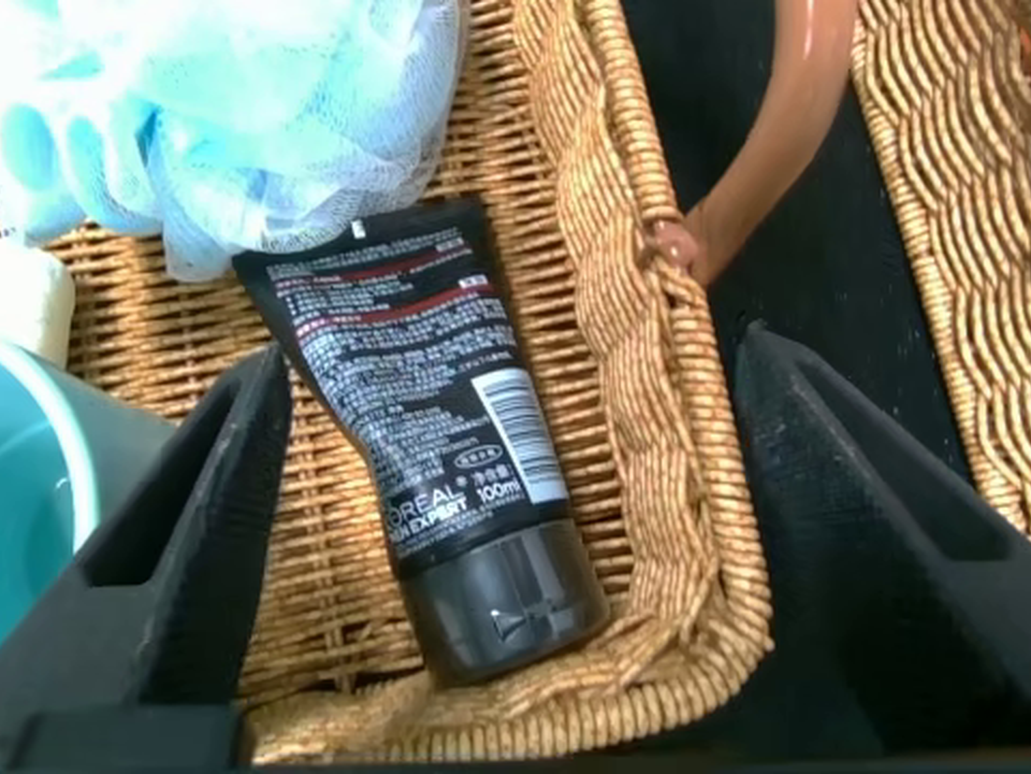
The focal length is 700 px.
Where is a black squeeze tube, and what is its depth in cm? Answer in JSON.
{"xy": [426, 409], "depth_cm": 17.8}
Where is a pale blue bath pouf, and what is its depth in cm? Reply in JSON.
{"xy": [233, 108], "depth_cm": 15.1}
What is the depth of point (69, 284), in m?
0.203
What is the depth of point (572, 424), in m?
0.213
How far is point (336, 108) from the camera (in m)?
0.155
